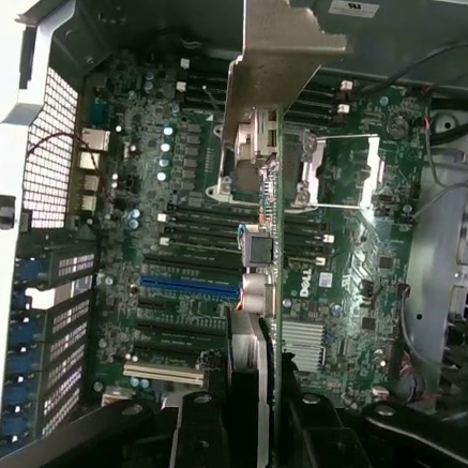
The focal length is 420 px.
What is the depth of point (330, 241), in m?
0.372
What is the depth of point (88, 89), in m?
0.358
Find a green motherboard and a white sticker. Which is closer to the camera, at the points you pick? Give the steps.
Green motherboard: pixel (302, 288), depth ~ 38.9 cm
White sticker: pixel (353, 6), depth ~ 27.3 cm
Comparison: 27.3 < 38.9
Answer: white sticker
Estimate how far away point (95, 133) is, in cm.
35.2
